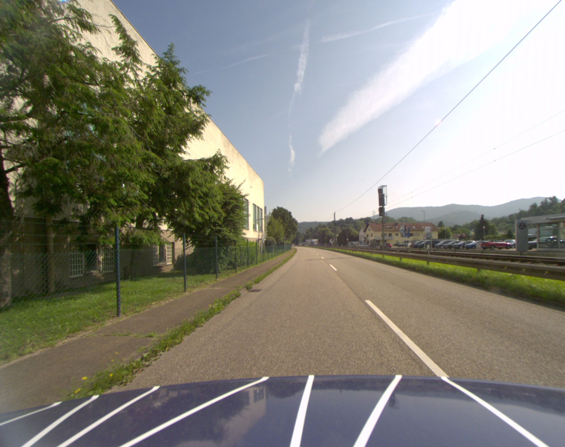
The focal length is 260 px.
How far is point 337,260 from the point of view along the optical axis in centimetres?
2231

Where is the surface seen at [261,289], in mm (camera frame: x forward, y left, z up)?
(9676, 757, -2508)

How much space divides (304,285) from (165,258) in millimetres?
9819

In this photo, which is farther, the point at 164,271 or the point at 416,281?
the point at 164,271

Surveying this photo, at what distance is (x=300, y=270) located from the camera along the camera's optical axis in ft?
52.1

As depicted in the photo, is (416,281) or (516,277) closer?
(516,277)

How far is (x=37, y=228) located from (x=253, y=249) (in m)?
11.8

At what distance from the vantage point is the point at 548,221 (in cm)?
2551

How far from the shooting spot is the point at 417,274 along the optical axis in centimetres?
1126

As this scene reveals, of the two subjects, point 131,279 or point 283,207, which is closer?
point 131,279

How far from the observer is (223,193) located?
1317 centimetres

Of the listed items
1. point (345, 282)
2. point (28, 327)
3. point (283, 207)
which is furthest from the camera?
point (283, 207)

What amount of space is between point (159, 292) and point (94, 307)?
1858 millimetres

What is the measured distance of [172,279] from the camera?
476 inches

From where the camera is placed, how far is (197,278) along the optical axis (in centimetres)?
1213

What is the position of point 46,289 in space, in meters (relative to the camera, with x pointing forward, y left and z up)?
(9.15, 7.54, -2.17)

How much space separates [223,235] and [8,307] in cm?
704

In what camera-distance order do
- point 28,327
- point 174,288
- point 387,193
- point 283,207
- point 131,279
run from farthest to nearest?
point 283,207
point 387,193
point 131,279
point 174,288
point 28,327

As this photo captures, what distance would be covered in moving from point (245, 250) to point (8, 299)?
1131 cm

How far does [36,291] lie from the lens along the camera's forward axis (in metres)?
9.02

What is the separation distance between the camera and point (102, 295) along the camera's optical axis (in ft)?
29.1

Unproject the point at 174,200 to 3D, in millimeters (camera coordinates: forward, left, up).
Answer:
(11303, 4331, 895)

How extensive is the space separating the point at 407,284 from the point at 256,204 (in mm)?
32662
